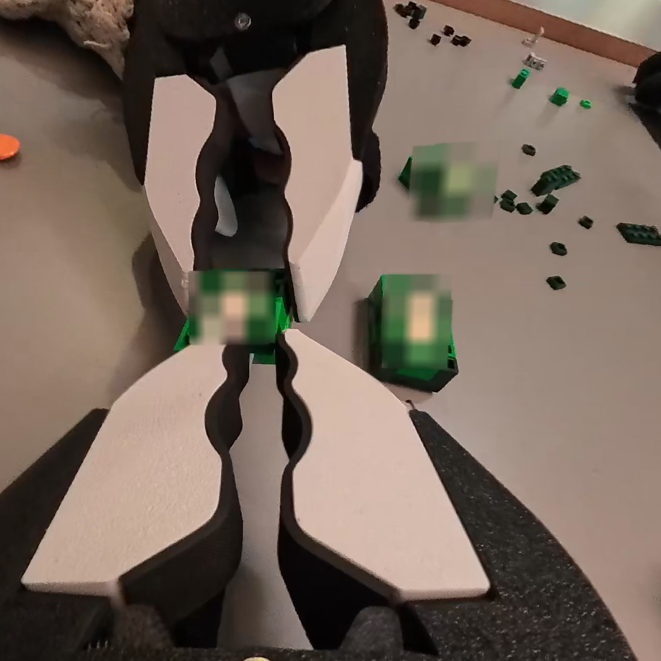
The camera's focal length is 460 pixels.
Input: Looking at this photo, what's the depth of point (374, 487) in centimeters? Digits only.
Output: 7.8
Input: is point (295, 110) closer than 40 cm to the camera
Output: Yes
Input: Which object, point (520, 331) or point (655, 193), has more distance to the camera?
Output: point (655, 193)
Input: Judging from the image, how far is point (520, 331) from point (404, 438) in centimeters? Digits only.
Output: 19.2
